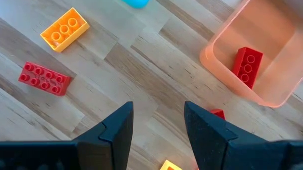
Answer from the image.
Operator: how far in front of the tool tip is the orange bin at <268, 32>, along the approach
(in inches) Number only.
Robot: 8.0
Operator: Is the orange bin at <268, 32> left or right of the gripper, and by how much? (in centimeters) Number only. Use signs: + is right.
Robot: +20.7
